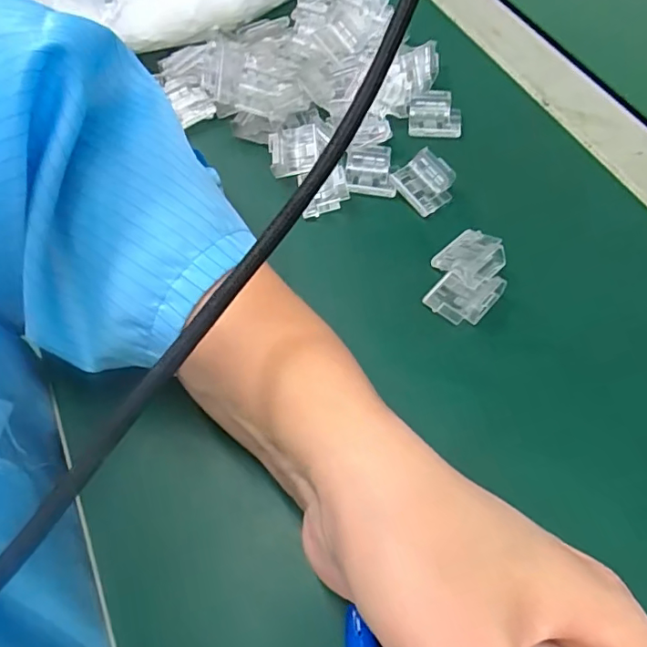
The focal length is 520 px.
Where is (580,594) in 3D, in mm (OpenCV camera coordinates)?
(61, 64, 124)

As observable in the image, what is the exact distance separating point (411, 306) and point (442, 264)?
0.026 meters

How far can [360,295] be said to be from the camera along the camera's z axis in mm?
252

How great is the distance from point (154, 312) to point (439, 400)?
124 mm

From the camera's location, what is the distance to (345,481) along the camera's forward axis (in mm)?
138

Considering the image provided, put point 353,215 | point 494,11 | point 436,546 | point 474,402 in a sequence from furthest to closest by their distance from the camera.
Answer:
point 494,11, point 353,215, point 474,402, point 436,546

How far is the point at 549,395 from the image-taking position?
22.2 centimetres

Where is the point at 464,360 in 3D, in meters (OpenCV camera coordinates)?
(0.062, 0.016, 0.230)

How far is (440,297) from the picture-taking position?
0.790 feet

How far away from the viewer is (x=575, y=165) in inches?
11.26

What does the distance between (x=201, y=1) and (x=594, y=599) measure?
0.356m

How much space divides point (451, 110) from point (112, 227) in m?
0.204

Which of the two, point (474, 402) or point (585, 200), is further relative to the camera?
point (585, 200)

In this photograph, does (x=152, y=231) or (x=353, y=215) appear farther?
(x=353, y=215)

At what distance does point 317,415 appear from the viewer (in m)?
0.151

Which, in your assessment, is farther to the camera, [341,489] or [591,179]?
[591,179]

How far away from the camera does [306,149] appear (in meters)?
0.281

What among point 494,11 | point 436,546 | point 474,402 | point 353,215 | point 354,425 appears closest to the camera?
point 436,546

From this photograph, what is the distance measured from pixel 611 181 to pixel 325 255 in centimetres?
15.8

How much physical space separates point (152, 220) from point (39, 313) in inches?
2.13

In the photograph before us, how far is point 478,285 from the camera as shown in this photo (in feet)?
0.788

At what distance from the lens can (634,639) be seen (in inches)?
4.93

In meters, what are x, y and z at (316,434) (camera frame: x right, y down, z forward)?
(-0.002, 0.031, 0.148)
